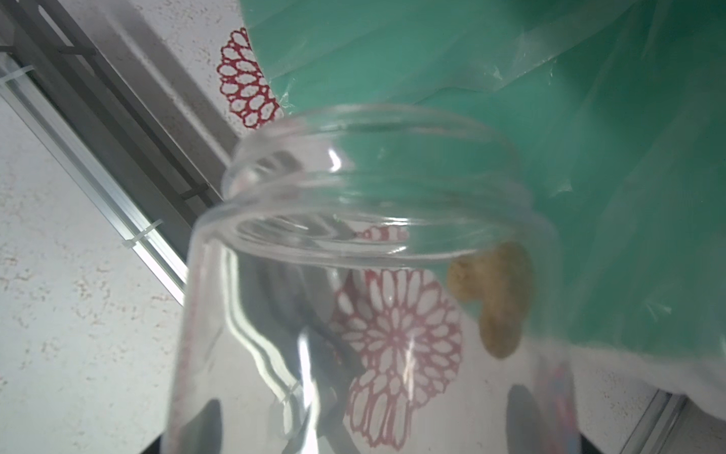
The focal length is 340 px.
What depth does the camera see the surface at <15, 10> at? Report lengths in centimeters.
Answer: Roughly 30.9 centimeters.
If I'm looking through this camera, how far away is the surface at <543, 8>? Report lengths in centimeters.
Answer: Roughly 20.9 centimeters.
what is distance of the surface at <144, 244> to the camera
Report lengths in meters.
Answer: Roughly 0.388 meters.
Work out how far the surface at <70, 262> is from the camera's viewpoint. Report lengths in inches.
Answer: Roughly 15.3 inches.
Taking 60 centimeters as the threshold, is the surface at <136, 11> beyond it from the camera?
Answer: No.
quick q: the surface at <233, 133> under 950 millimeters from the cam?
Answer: Yes.
